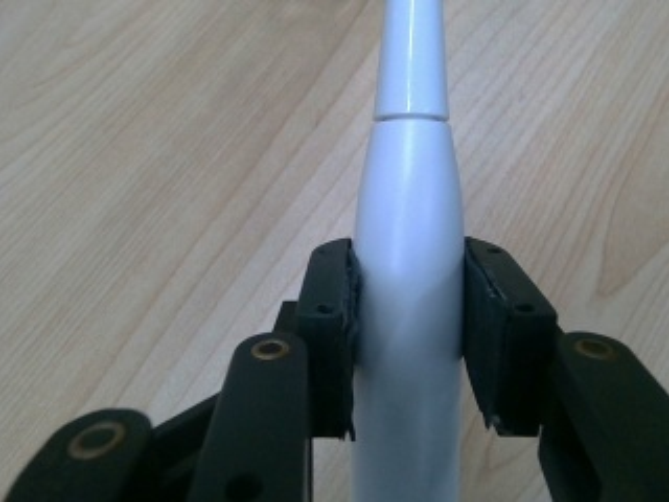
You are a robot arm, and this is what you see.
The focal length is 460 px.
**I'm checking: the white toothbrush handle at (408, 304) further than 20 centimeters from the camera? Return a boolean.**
False

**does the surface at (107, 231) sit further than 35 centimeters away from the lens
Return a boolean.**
False

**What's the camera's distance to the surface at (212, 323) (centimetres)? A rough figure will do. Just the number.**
17

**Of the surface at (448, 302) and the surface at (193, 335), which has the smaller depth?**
surface at (448, 302)

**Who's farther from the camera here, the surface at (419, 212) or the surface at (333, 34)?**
surface at (333, 34)

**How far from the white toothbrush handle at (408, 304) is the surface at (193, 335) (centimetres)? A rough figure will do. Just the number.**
11

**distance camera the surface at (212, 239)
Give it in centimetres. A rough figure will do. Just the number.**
18

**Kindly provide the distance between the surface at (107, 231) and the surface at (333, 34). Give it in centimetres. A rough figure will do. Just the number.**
12

